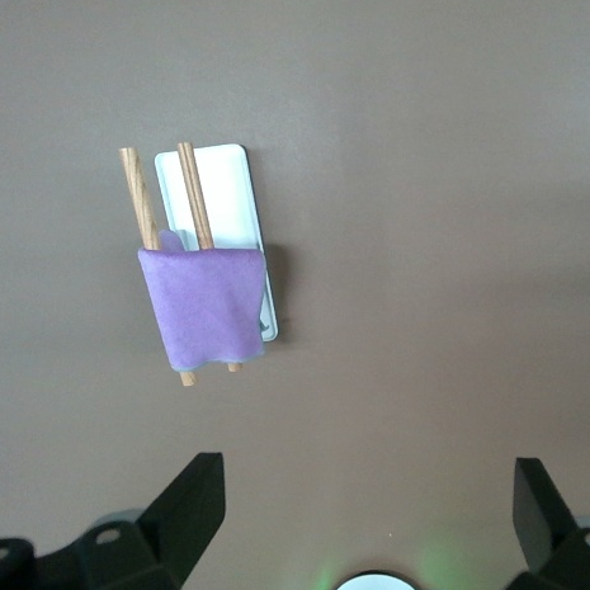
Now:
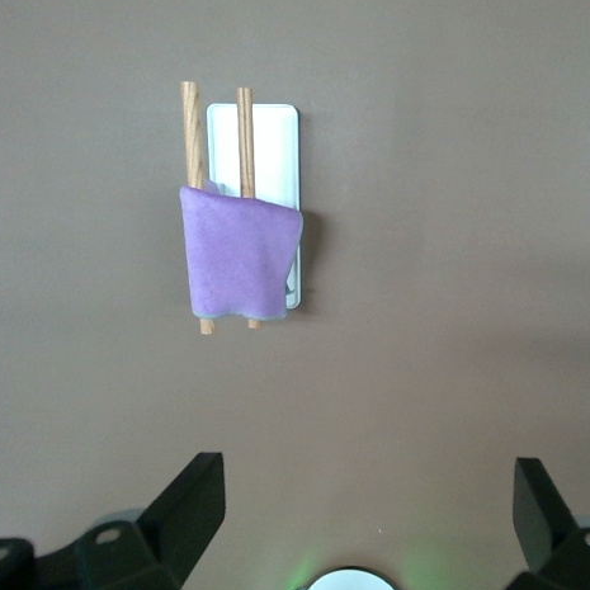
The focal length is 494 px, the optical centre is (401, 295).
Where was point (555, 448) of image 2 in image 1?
[545, 435]
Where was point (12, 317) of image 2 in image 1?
[0, 387]
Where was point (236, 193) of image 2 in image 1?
[195, 243]
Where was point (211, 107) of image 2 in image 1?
[158, 156]
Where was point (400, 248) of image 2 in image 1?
[367, 266]
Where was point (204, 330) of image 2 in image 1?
[186, 382]
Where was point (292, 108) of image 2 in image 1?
[238, 146]
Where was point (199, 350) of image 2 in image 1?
[189, 392]
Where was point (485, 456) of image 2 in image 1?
[480, 451]
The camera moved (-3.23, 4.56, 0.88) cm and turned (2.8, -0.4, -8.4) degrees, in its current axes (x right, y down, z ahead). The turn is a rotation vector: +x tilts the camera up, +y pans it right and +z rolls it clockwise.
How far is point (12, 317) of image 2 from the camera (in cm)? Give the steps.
Match in image 1: (0, 387)
Lens distortion: small
Without the rotation = (0, 387) rotated by (-2.8, 0.4, 8.4) degrees = (-8, 352)
Shift in y = 352 - 317 = 35 px
Pixels from centre = 352 - 295 = 57 px
Depth = (focal length * move down - pixels from centre * move ahead) / shift = (494 * 4.56 - 57 * 0.88) / 35 = (2252.64 - 50.16) / 35 = 2202.48 / 35 = 62.9 cm
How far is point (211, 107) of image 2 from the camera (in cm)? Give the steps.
Match in image 1: (158, 156)
Lens distortion: small
Without the rotation = (158, 156) rotated by (-2.8, 0.4, 8.4) degrees = (186, 149)
Shift in y = 149 - 107 = 42 px
Pixels from centre = 149 - 295 = -146 px
Depth = (focal length * move down - pixels from centre * move ahead) / shift = (494 * 4.56 - (-146) * 0.88) / 42 = (2252.64 - (-128.48)) / 42 = 2381.12 / 42 = 56.7 cm
